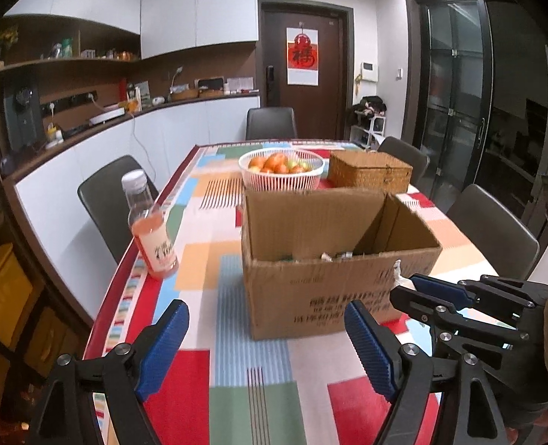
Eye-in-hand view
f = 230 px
Q: Depth reading at the drink bottle seen at [149, 226]?
A: 0.33 m
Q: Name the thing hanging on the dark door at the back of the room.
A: It is a calendar or poster with a red picture on it.
Q: What depth does the camera see the point at [346, 91] at?
A: 2.06 m
Q: How far does the camera sit from the point at [440, 118]?
A: 1.34 m
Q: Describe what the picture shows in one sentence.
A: A robot gripper reaches over a colourful patchwork-patterned dining table with several items on it, in a kitchen with white cabinets and grey chairs.
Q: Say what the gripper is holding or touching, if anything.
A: The gripper's open jaws aren't holding anything.
